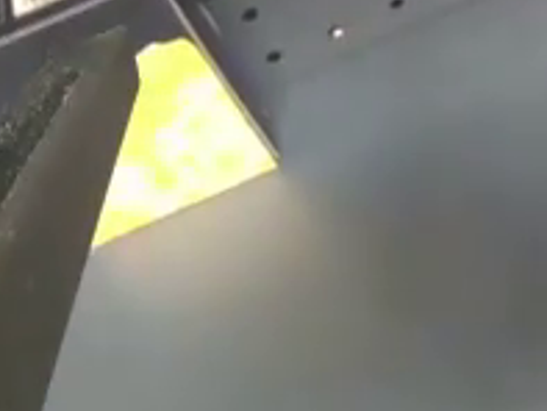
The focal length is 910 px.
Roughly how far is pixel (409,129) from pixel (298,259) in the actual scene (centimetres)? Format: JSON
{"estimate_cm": 6.2}
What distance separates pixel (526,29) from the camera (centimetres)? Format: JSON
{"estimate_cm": 33.3}
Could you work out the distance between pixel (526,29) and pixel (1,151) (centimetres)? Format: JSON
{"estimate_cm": 26.7}
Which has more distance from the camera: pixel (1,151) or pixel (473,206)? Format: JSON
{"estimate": "pixel (473,206)"}
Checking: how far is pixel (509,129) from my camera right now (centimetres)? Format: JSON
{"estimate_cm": 31.4}
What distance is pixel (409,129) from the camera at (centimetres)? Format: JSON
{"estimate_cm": 32.8}
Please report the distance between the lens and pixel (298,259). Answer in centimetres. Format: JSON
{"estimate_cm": 31.6}
